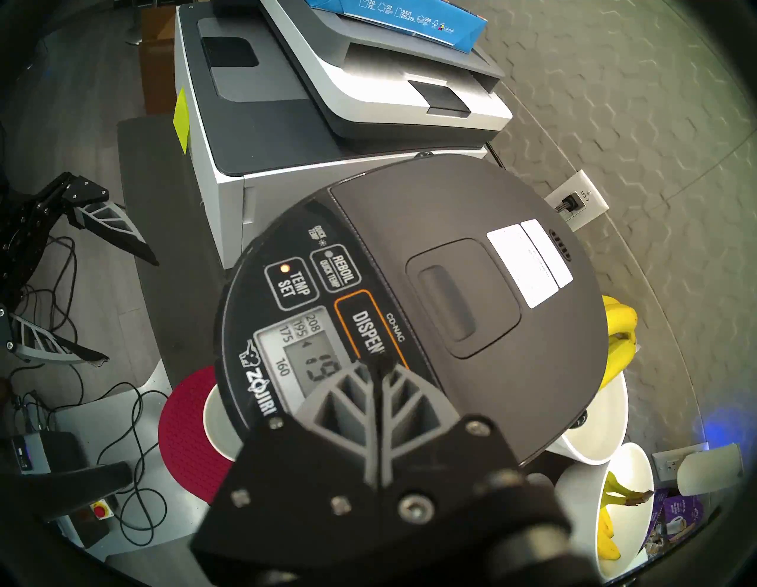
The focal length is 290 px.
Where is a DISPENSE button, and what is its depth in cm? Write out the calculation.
Location: (364, 324)
Edges: (351, 342), (387, 325)
Size in pixels = √((387 − 351)² + (342 − 325)²) = 40 px
Actual size ≈ 1.9 cm
Depth = focal length × actual size ÷ size in pixels = 290 × 1.9 ÷ 40 = 13.8 cm
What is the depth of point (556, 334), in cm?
16.8
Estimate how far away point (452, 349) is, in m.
0.14
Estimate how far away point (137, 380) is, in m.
0.95
